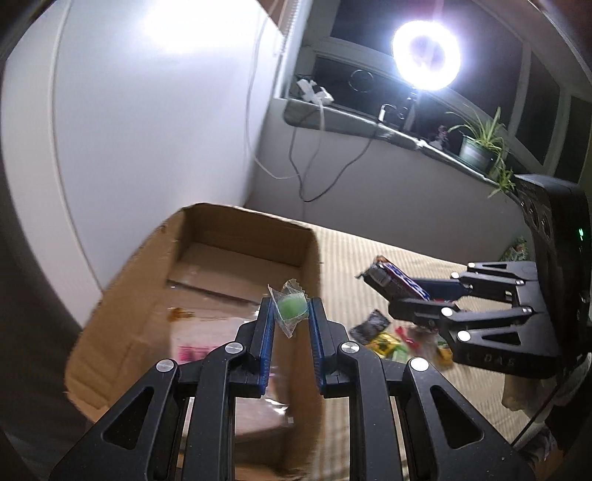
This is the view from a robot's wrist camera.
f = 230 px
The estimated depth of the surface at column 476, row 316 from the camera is 10cm.
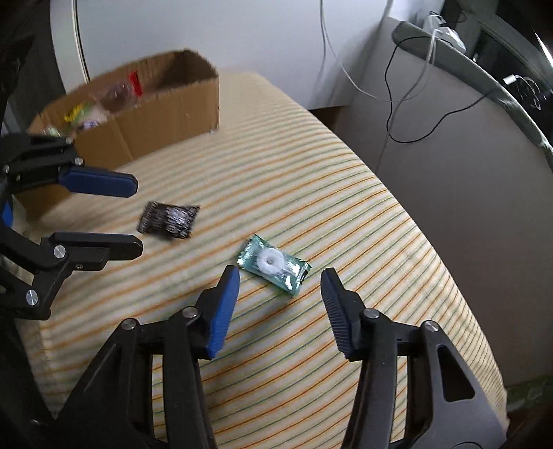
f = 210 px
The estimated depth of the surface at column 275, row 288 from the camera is 14cm.
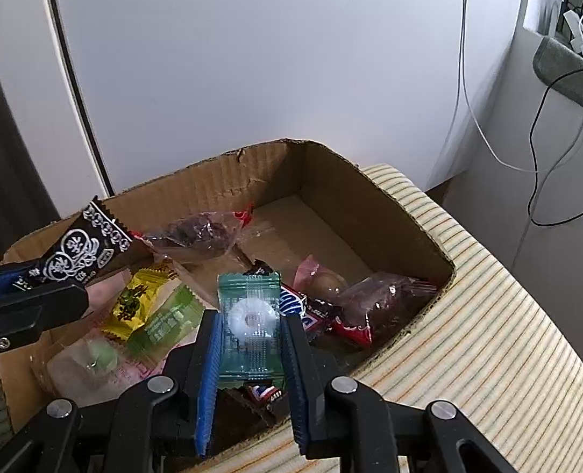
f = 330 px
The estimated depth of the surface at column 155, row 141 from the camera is 21cm.
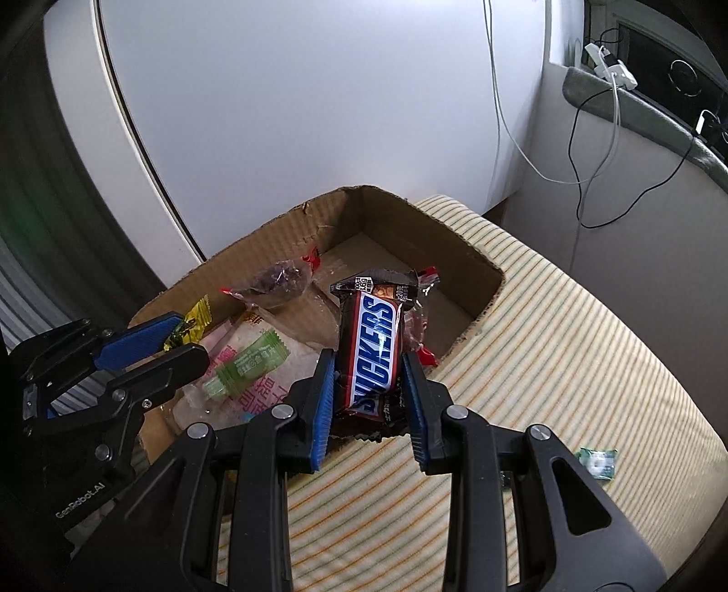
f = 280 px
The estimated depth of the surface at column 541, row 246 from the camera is 58cm.
